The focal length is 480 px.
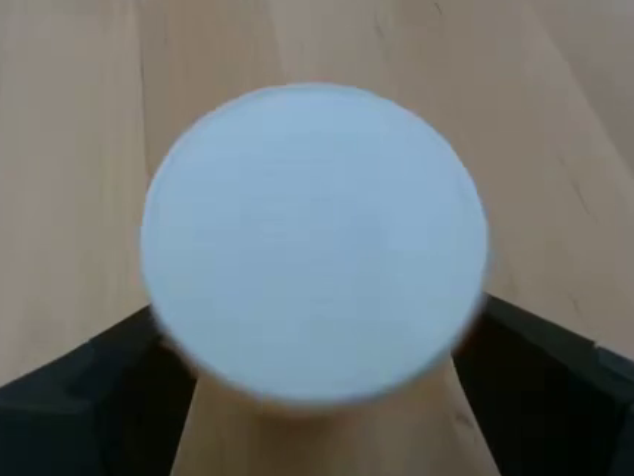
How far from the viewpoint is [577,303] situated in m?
0.134

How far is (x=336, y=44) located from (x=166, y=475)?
0.149m

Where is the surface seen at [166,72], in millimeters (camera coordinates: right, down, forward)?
(-54, -59, 165)

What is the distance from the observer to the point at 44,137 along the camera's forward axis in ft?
0.494

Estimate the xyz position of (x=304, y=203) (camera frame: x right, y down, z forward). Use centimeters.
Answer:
(-0.2, -0.5, 6.8)

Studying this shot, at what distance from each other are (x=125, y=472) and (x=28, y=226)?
0.320 feet

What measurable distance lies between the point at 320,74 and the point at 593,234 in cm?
10.1

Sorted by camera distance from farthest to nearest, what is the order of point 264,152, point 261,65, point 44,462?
point 261,65, point 264,152, point 44,462

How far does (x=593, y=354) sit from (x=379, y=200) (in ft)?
0.134

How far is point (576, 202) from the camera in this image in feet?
0.488

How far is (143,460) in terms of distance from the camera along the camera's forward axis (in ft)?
0.240

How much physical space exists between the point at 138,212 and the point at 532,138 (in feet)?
0.418

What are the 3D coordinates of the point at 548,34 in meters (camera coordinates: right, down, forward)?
(0.086, -0.076, 0.181)

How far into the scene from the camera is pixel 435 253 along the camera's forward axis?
0.219 ft

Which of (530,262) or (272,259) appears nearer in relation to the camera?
(272,259)

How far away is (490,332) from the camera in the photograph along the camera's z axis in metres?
0.090

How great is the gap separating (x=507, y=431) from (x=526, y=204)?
81 mm

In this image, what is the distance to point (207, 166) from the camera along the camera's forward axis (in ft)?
0.227

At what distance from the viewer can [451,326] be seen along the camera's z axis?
0.062 metres

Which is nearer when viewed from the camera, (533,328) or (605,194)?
(533,328)

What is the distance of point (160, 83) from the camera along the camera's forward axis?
0.163 m

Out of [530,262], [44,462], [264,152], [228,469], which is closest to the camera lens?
[44,462]

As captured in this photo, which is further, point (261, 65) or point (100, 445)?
point (261, 65)
